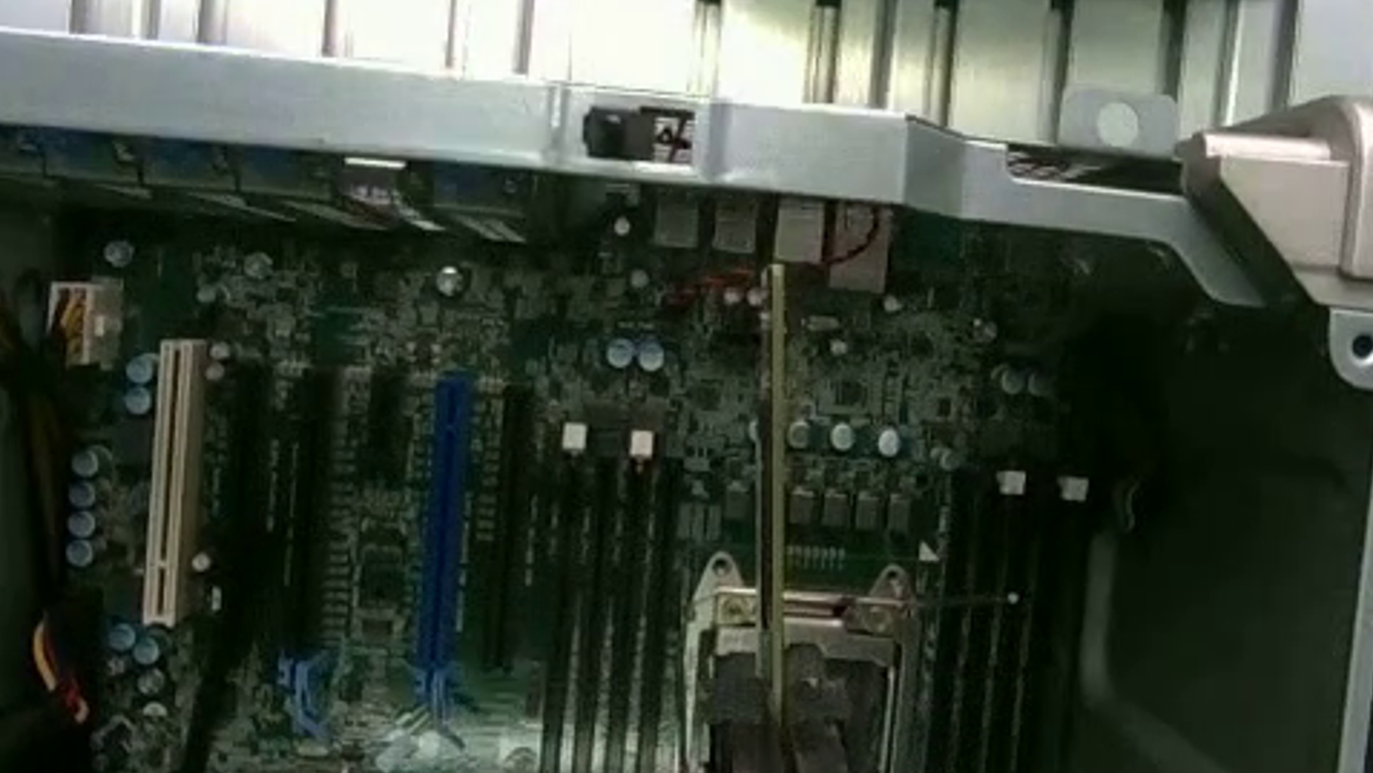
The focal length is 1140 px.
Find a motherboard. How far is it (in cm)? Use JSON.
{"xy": [412, 512], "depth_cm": 35.5}
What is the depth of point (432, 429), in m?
0.35
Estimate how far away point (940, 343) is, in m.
0.36
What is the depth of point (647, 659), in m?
0.36
